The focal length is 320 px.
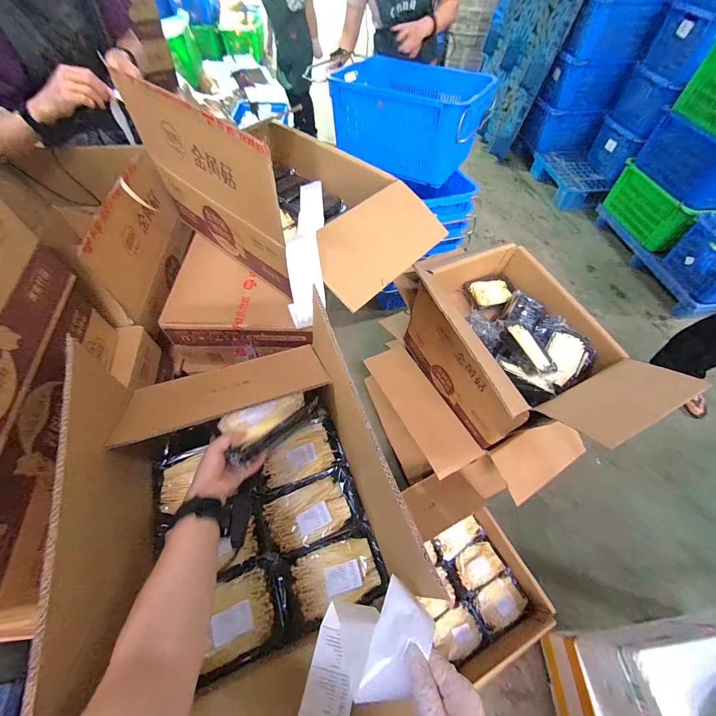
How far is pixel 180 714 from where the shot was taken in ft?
0.957

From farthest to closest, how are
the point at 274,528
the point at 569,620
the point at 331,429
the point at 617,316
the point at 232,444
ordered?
1. the point at 617,316
2. the point at 569,620
3. the point at 331,429
4. the point at 274,528
5. the point at 232,444

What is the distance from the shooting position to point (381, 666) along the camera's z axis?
0.331 m

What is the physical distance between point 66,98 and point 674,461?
98.34 inches

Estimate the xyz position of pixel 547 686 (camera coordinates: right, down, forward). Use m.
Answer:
(0.638, 1.104, 1.069)

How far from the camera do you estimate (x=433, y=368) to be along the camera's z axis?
1.203 m

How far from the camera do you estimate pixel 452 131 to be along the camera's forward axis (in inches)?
51.38

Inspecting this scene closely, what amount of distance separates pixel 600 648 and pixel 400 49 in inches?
89.70

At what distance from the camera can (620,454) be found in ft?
4.819

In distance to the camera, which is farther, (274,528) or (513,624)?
(513,624)

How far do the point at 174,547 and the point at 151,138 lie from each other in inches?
35.31

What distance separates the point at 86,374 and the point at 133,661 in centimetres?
40.3

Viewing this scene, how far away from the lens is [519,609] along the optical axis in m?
1.089

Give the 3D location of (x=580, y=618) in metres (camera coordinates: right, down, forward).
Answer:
(0.744, 0.869, 1.062)

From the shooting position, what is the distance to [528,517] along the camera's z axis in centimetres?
134.7

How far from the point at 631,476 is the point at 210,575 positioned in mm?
1770

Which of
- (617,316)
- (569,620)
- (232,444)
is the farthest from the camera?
(617,316)

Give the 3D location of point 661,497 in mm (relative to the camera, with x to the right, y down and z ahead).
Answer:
(1345, 618, 1408)

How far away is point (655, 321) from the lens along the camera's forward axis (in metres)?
2.110

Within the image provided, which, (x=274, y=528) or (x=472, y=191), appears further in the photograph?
(x=472, y=191)

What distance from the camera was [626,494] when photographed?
4.483ft

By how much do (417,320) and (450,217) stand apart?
2.157 ft

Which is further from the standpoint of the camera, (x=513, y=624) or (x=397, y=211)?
(x=513, y=624)
